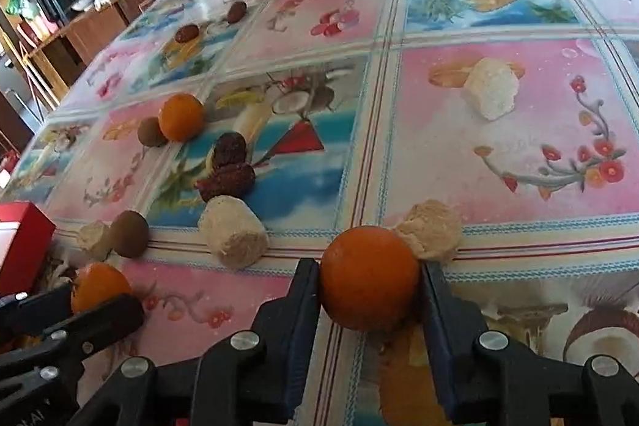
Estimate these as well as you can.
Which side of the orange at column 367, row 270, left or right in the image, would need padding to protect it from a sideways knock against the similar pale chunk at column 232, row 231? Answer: Left.
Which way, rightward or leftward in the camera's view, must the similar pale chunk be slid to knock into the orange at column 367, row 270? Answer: Rightward.
